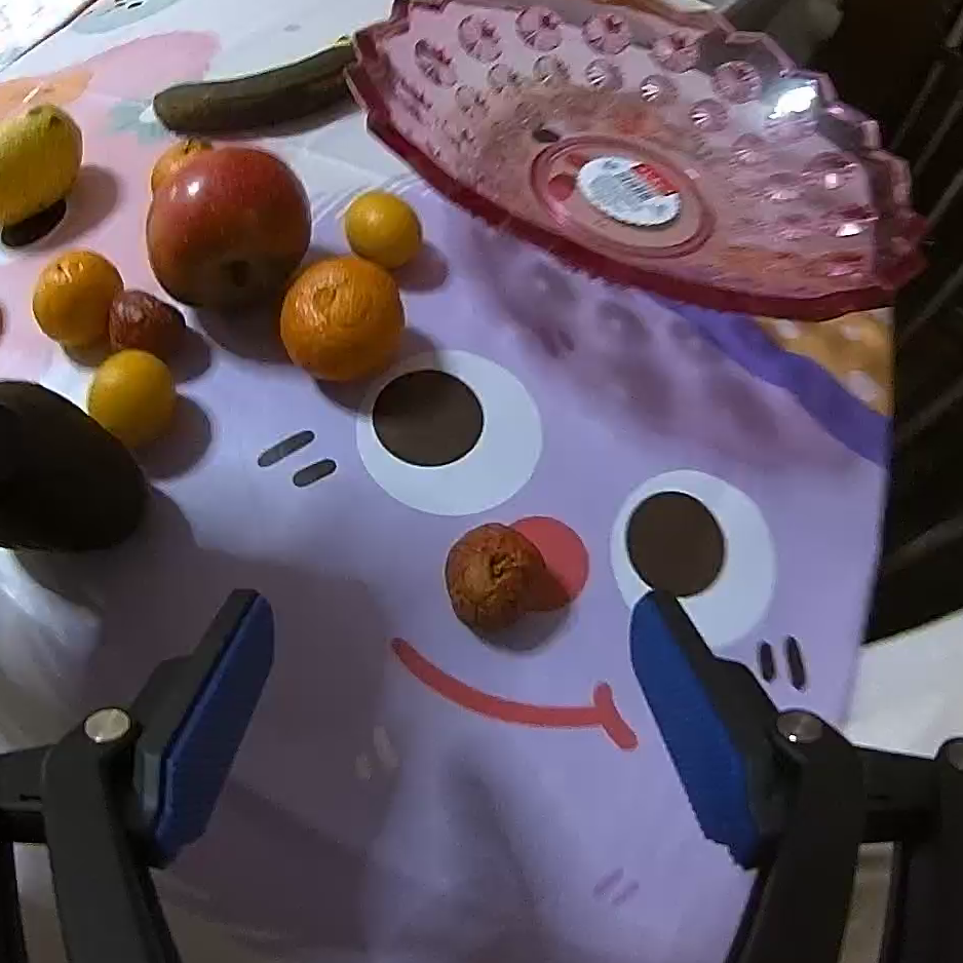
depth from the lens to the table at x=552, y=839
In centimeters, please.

It's roughly 16.2 cm from the lens.

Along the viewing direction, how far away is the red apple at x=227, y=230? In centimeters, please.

20.0 cm or so.

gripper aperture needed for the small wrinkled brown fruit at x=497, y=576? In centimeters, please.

I'd say 3.0 cm.

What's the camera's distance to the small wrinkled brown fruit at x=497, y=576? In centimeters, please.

Maybe 17.7 cm.

